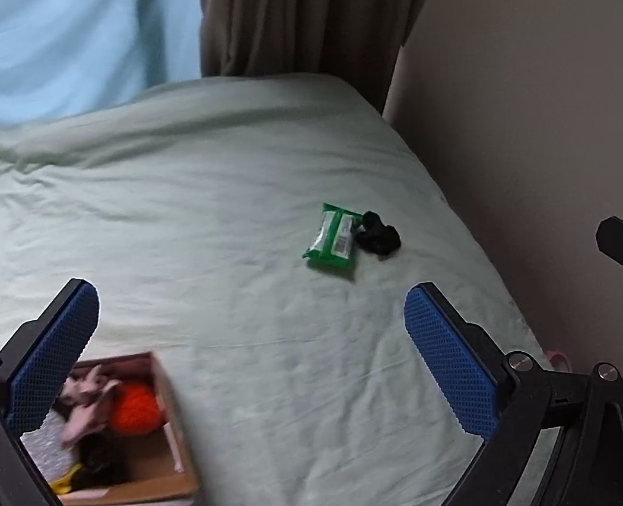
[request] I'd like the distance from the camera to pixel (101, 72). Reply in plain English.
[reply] That's 0.774 meters.
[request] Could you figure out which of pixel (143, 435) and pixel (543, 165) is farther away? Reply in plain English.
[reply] That's pixel (543, 165).
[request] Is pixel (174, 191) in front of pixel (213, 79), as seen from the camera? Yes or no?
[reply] yes
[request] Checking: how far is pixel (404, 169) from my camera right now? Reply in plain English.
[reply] I'd say 0.702 meters.
